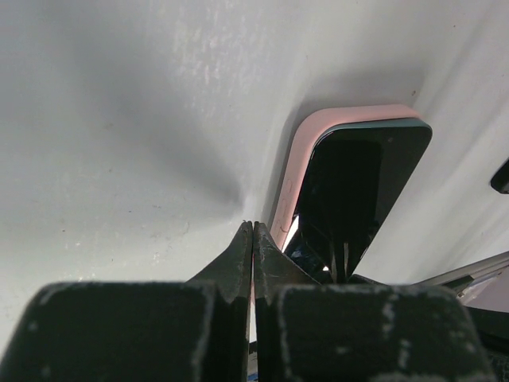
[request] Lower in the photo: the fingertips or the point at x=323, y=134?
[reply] The fingertips are lower in the photo.
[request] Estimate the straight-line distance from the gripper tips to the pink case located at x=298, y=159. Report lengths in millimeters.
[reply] It measures 41 mm.
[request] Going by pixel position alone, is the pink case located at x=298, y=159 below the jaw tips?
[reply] No.
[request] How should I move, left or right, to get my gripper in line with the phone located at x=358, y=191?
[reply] Right, judging by the image.
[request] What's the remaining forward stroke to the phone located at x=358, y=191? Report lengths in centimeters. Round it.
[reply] About 2 cm along the axis.
